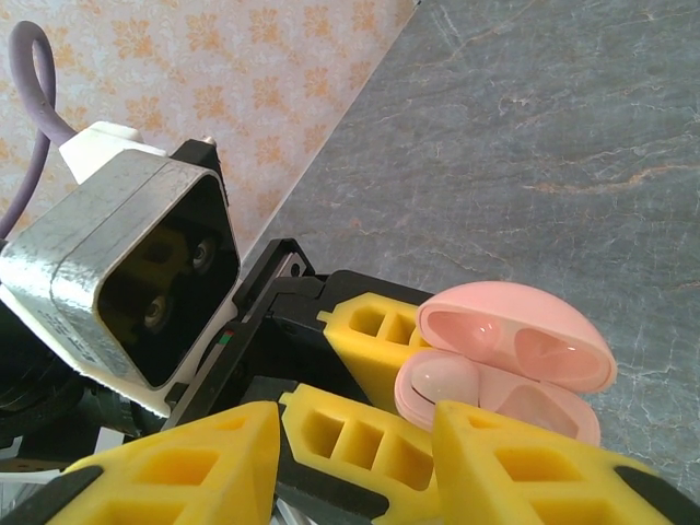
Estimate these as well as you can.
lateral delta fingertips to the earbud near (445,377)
Right by 2.3 centimeters

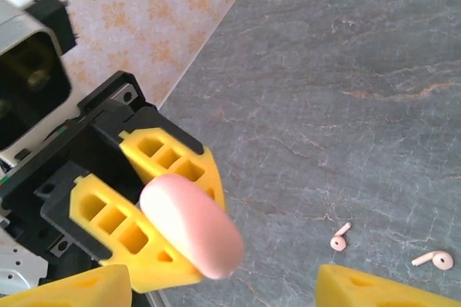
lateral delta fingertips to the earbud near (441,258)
Right by 20.0 centimeters

